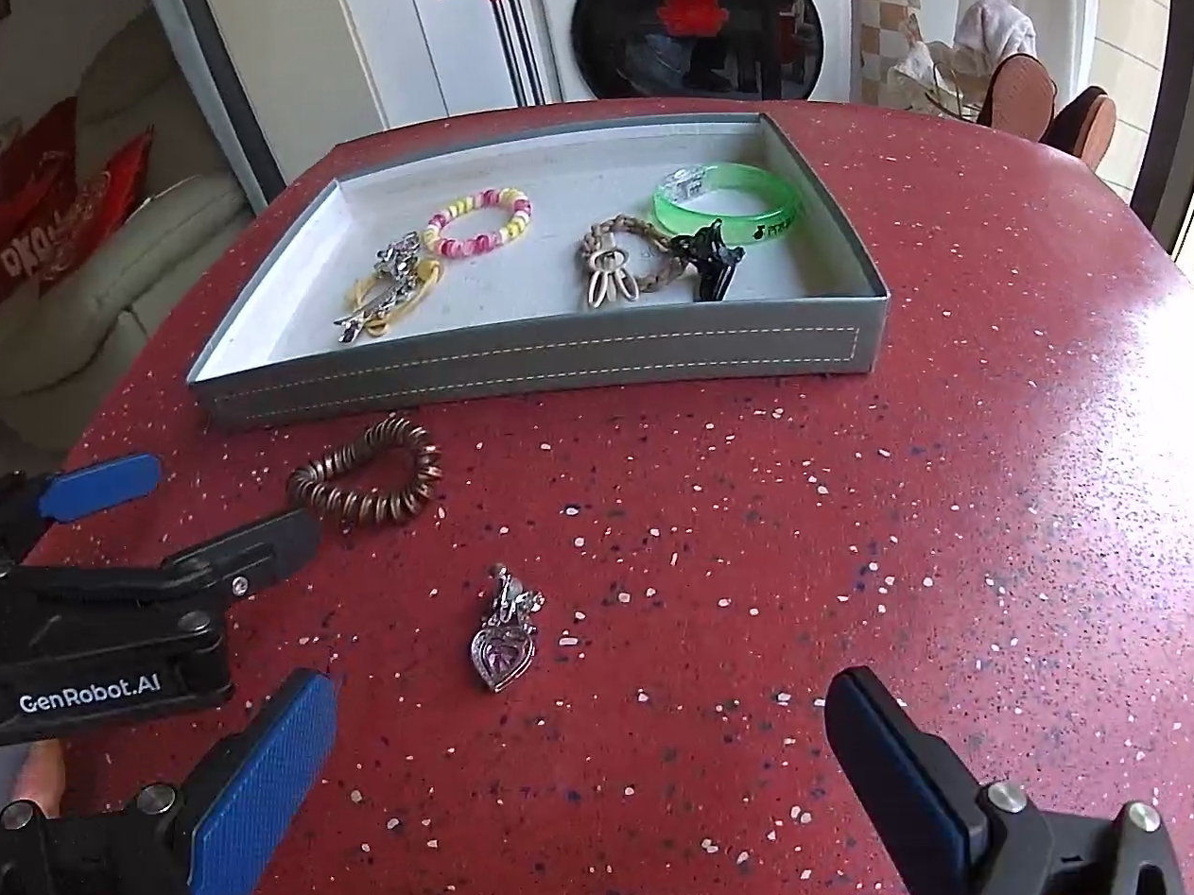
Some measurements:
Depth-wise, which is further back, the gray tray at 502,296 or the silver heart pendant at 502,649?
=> gray tray
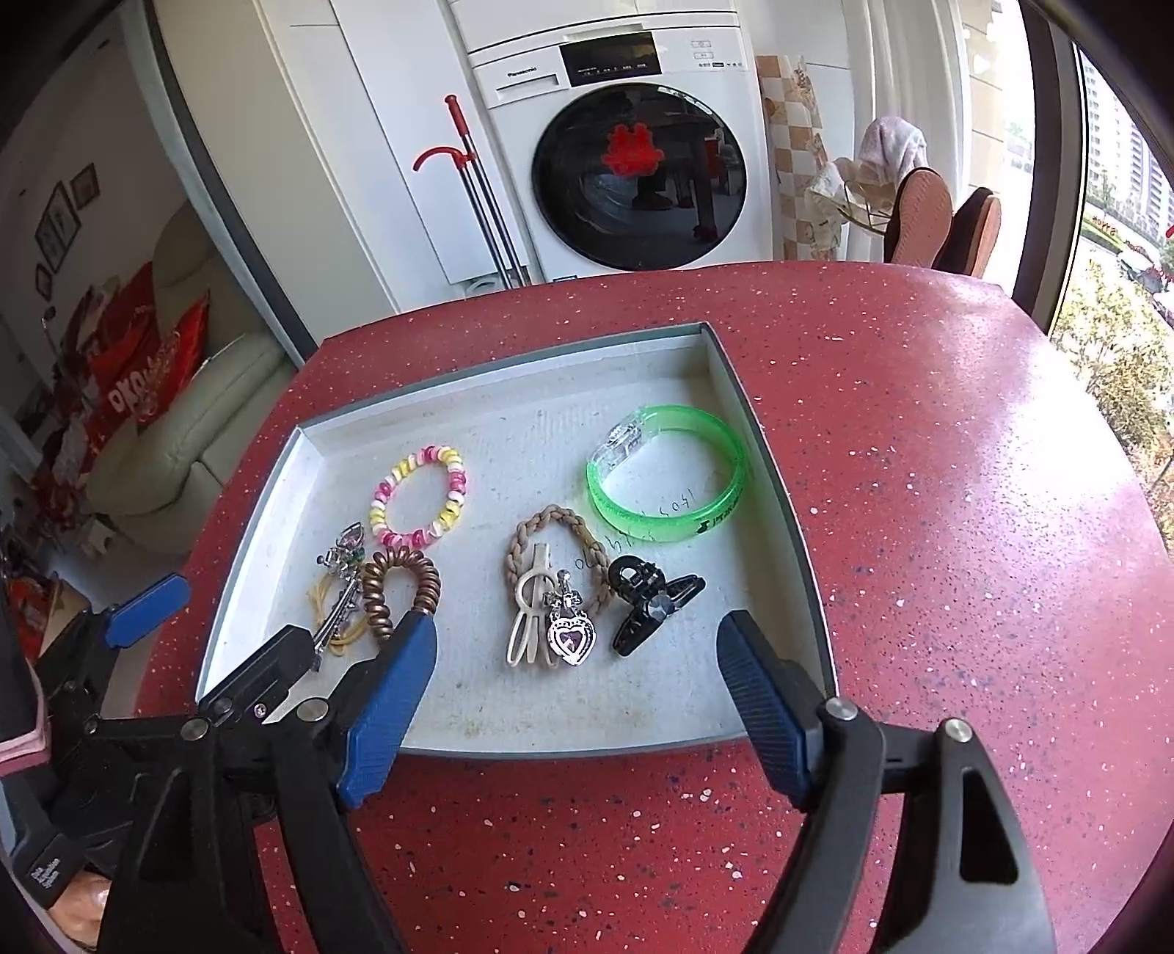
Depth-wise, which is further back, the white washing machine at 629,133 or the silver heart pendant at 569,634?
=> white washing machine
